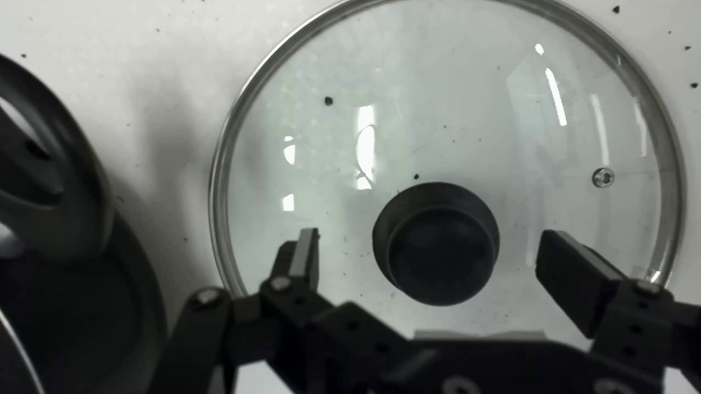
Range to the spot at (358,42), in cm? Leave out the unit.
21.6
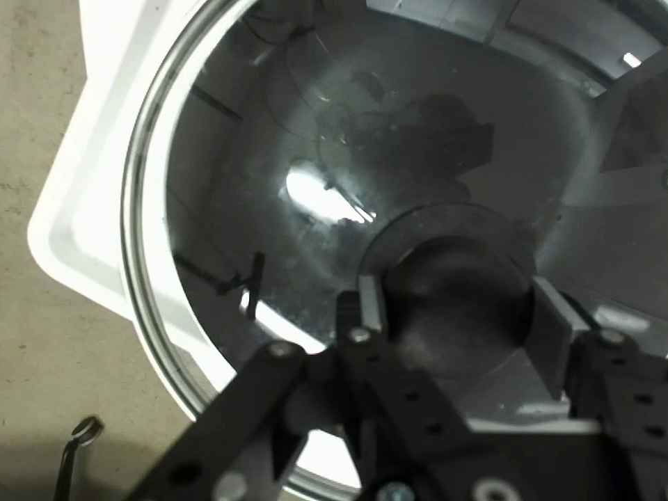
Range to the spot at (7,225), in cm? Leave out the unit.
123.1
